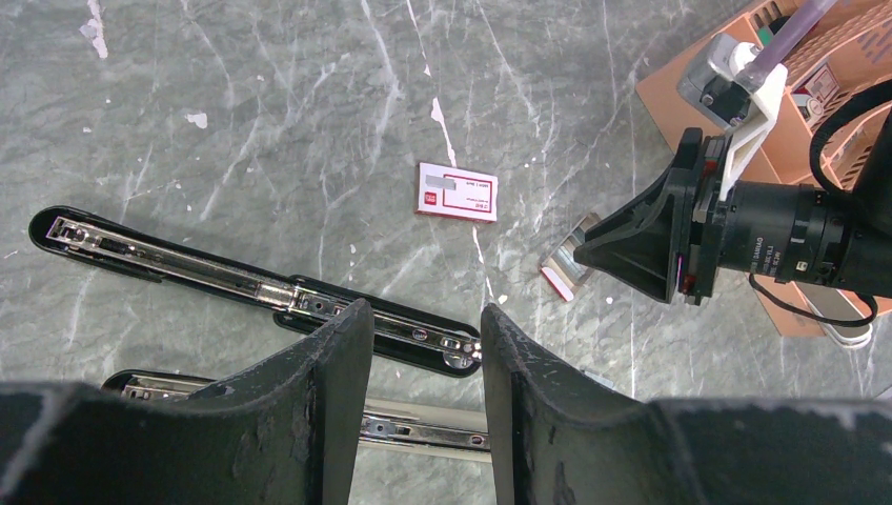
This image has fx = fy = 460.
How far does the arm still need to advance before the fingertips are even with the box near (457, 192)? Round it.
approximately 19 cm
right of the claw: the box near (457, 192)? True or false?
true
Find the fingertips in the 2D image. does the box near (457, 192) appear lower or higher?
higher
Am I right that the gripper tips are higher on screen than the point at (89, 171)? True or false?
false
